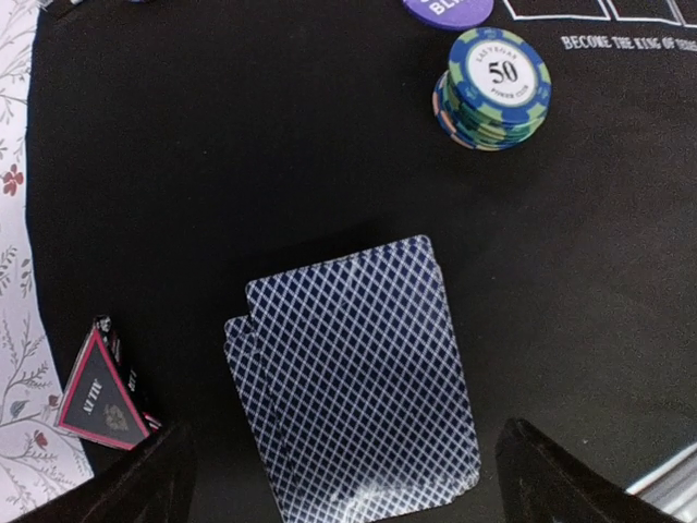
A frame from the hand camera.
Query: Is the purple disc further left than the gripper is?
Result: no
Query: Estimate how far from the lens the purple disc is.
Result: around 14.0 centimeters
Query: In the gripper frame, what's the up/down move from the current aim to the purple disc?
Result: 12.6 centimeters up
